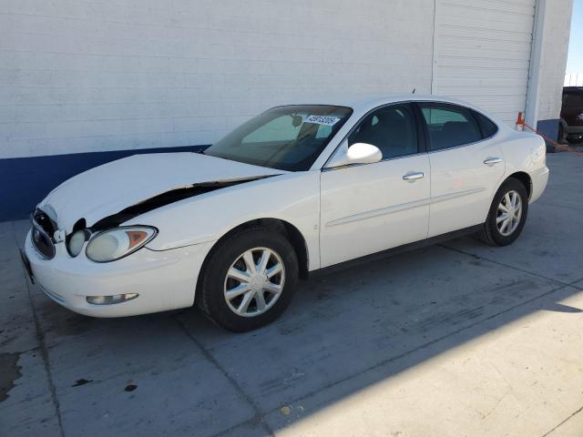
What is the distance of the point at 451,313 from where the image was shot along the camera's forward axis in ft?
11.3

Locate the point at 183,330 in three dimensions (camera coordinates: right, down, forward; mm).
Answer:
(-740, 765, 3322)

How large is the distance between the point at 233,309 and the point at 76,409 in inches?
41.0

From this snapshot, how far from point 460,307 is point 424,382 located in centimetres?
106

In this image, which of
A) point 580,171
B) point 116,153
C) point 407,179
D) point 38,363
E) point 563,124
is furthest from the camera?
point 563,124

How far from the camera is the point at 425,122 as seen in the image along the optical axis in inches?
160

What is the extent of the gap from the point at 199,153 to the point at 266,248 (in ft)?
4.83

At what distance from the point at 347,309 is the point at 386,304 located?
1.01 ft

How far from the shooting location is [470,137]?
439 cm

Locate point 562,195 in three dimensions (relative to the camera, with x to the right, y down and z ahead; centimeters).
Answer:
(405, -35, 724)

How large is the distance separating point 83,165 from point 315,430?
5.37 meters

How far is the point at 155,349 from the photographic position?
10.1 feet

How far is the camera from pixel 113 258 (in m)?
2.73

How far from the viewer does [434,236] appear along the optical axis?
164 inches

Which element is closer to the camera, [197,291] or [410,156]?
[197,291]

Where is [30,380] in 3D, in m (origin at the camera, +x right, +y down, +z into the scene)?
(-1.50, 0.93, 2.79)

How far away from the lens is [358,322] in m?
3.37

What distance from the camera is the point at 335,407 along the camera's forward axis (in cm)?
247

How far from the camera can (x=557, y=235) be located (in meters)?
5.24

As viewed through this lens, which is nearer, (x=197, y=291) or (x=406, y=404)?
(x=406, y=404)

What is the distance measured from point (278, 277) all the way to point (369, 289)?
37.9 inches

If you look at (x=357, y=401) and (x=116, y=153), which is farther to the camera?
(x=116, y=153)

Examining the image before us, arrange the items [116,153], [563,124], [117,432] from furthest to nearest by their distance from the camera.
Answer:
1. [563,124]
2. [116,153]
3. [117,432]
